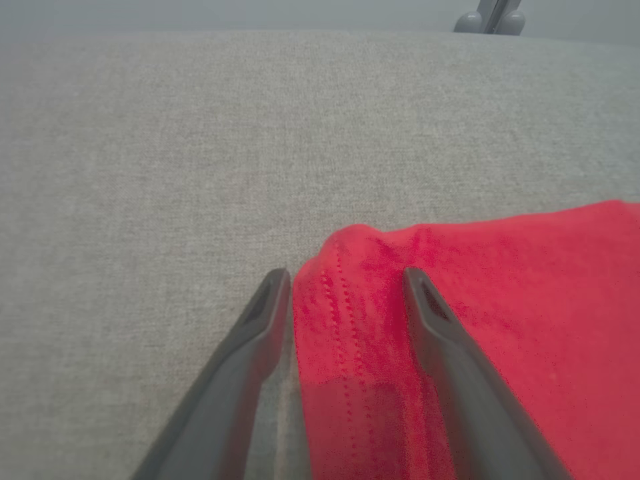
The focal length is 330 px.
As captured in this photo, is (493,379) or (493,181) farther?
(493,181)

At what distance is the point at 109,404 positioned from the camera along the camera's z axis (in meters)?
0.100

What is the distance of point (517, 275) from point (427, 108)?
0.340 ft

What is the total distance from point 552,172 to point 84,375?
7.99 inches

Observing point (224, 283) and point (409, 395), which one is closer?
point (409, 395)

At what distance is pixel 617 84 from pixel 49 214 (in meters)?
0.317

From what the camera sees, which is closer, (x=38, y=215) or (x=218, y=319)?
(x=218, y=319)

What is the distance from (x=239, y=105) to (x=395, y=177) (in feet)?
0.290

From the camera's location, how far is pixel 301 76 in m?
0.188

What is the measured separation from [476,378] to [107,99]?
208mm

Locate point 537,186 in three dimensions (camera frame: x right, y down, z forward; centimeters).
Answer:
(10.0, -2.5, 14.1)

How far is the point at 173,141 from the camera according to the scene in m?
0.159

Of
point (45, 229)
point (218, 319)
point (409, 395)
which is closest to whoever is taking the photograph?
point (409, 395)

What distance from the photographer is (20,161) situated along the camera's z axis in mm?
156

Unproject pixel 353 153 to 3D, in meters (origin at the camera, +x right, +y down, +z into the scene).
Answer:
(0.016, -0.040, 0.153)

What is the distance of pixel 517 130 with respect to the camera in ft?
0.531

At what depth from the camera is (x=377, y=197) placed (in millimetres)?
139

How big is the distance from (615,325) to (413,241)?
0.248ft

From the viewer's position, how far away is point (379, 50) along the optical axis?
0.681 ft

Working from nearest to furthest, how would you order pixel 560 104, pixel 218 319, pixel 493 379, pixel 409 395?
pixel 493 379, pixel 409 395, pixel 218 319, pixel 560 104

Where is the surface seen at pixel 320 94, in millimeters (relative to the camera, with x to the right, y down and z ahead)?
(1, -78, 178)

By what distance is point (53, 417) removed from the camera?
99 mm

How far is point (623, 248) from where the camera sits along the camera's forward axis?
11.4 cm
